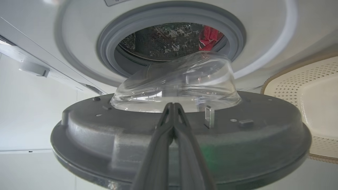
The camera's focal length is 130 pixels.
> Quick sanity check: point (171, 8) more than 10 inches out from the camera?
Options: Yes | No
No
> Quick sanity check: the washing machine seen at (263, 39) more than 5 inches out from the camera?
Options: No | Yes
Yes
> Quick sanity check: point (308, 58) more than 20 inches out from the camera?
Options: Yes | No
No
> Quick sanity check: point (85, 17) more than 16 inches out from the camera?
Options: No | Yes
No
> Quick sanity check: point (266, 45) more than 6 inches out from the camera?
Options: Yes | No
Yes
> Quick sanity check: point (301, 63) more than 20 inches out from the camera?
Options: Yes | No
No
